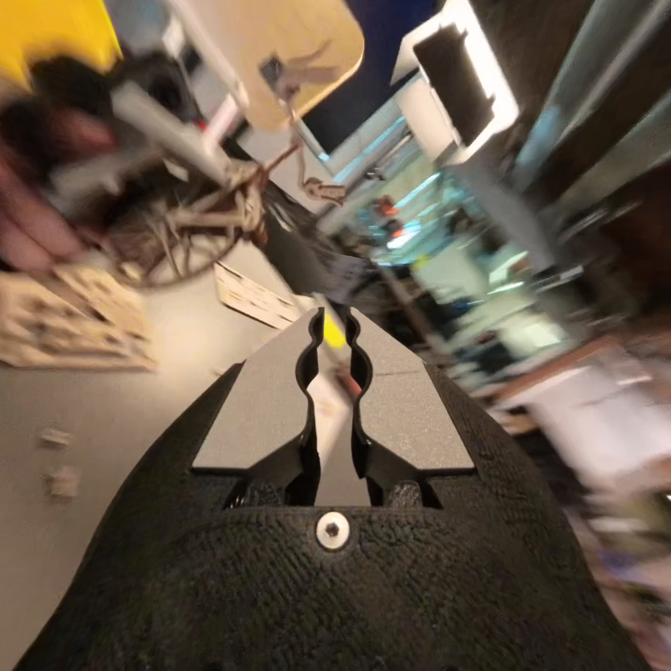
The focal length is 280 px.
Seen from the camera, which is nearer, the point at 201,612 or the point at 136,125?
the point at 201,612

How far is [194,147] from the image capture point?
130 millimetres

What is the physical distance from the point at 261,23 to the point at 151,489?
68.0 cm

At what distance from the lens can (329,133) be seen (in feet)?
6.426

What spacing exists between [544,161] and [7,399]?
14.496 feet

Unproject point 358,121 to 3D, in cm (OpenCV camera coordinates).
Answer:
(16.3, -152.5, 200.3)

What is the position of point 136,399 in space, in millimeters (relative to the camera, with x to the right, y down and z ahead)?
(-154, 49, 218)

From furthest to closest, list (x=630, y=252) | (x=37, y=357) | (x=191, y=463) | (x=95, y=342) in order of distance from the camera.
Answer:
(x=630, y=252)
(x=95, y=342)
(x=37, y=357)
(x=191, y=463)

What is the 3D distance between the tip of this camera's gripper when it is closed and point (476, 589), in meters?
0.124

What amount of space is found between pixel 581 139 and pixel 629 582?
4.242 meters

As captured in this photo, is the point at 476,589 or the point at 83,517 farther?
the point at 83,517

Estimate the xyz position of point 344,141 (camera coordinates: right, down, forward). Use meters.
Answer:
(0.066, -1.434, 2.079)

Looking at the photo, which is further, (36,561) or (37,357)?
(37,357)

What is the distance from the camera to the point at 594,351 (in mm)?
4175

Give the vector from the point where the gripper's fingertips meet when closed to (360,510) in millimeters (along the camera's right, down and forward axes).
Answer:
(5, 47, -100)

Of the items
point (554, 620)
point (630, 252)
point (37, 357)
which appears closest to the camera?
point (554, 620)

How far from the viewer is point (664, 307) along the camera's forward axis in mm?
3627

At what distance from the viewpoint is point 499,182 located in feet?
14.698

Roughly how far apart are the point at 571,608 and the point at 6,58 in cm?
55.9

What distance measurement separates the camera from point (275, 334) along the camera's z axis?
44.3cm

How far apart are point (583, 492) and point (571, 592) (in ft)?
7.336

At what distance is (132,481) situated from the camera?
0.203 ft

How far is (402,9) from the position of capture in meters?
1.516

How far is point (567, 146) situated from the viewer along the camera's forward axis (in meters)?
3.330

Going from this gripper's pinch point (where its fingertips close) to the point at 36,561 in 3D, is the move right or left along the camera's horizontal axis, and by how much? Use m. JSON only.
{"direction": "left", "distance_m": 0.145}

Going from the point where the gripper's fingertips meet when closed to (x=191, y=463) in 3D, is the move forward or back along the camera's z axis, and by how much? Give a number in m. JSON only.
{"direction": "back", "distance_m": 0.088}

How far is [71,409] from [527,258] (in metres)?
5.437
